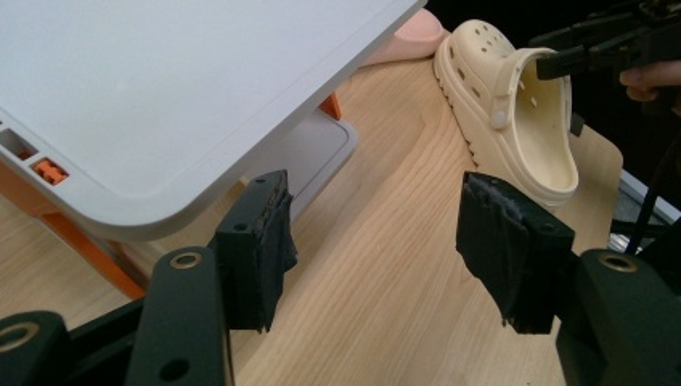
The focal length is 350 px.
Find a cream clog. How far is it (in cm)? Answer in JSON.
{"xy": [511, 108], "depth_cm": 35.4}
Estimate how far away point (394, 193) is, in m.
0.346
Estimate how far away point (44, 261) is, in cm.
23.6
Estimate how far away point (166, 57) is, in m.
0.135
